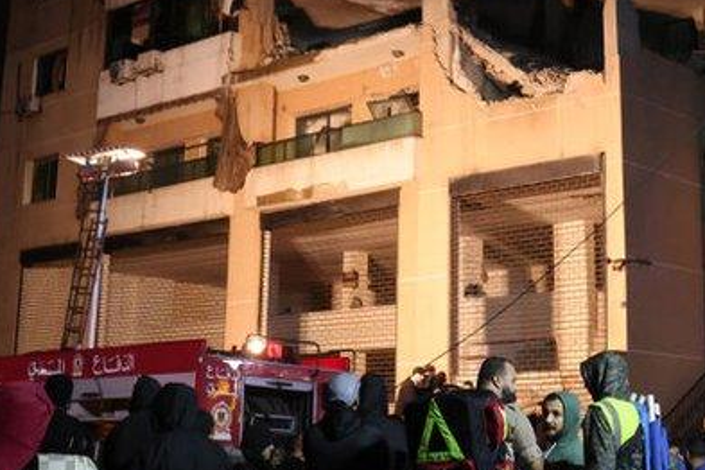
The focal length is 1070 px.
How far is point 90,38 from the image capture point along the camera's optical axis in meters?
30.3

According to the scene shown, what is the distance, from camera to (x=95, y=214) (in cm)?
2766

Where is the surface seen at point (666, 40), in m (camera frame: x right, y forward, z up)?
(7.93, 26.14, 4.93)

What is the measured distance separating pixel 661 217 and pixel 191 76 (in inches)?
503

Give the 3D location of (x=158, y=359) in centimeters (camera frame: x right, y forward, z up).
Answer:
(-278, 1594, -180)

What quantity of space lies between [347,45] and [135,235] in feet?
24.7

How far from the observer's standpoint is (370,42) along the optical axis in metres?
23.2

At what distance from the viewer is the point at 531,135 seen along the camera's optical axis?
19.8 meters

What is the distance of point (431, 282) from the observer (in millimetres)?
20805

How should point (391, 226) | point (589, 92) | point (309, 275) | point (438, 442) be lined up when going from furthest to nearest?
point (309, 275)
point (391, 226)
point (589, 92)
point (438, 442)

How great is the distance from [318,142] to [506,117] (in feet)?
16.4

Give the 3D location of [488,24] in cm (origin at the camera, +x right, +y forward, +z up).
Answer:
(327, 2515, 506)

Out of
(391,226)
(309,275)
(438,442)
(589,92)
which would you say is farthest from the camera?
(309,275)

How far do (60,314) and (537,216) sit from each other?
14099mm

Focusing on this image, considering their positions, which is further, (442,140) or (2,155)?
(2,155)

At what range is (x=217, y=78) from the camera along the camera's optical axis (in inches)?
1027

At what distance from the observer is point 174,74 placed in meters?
27.2

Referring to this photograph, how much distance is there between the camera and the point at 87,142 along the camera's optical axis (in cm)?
2957

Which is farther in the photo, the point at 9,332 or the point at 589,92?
the point at 9,332

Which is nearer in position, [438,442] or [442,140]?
[438,442]

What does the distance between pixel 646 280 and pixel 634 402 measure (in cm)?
1206

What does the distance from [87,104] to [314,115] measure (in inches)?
276

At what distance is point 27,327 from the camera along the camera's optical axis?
29.7 meters
